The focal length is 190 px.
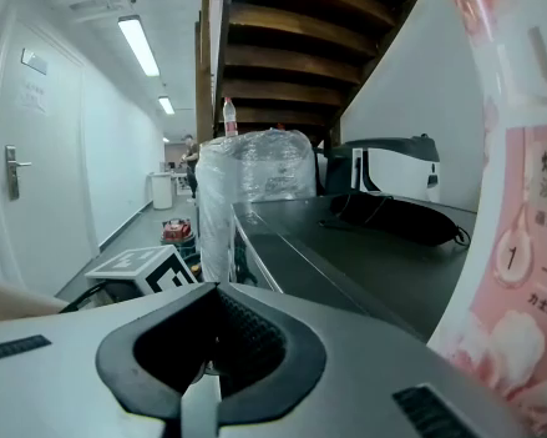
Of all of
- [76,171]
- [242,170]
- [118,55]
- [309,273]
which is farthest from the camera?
[118,55]

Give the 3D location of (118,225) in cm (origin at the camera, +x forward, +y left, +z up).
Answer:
(192.7, 197.5, -15.4)

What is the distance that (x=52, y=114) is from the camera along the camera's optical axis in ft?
2.056

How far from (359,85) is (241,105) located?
1053mm

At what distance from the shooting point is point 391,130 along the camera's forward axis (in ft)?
4.334

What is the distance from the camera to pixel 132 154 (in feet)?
7.625

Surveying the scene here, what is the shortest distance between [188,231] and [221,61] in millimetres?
1310

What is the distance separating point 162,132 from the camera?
3329 mm

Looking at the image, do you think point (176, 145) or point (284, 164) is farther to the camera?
point (176, 145)

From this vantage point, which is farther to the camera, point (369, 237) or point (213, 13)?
point (213, 13)

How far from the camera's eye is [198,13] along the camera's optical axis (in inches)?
38.21

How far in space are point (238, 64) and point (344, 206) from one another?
1180mm

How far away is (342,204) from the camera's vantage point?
0.342 meters

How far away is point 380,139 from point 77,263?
243.9 centimetres

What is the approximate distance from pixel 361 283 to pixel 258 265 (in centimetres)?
10.2

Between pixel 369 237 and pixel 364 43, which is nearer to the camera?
pixel 369 237

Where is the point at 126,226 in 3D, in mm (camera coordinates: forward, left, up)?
(2153, 2050, -179)

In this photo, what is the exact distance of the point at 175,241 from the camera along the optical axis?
4.401ft

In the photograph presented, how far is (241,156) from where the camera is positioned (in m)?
0.711

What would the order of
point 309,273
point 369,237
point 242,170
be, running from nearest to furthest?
point 309,273, point 369,237, point 242,170

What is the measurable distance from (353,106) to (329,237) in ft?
5.928

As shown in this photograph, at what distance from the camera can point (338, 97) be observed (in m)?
1.546

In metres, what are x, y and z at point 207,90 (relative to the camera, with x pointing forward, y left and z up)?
(1.293, 0.517, 1.092)
